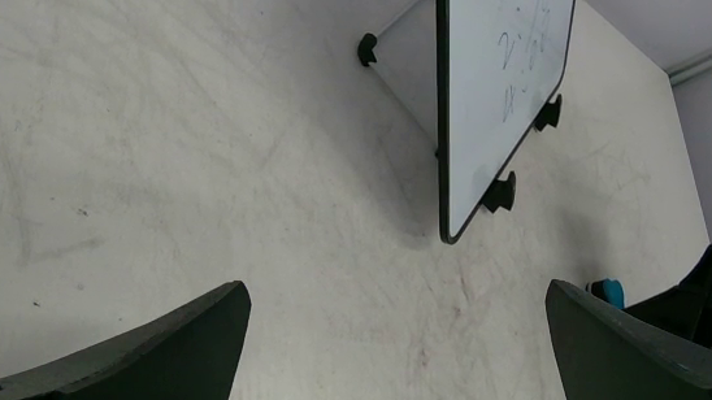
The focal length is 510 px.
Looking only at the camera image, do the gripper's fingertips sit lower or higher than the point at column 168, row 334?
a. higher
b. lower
a.
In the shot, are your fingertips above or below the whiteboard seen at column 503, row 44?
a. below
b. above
a.
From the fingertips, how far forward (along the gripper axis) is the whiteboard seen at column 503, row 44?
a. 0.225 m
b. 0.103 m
a.
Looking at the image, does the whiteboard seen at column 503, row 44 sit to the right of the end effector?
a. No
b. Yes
b.
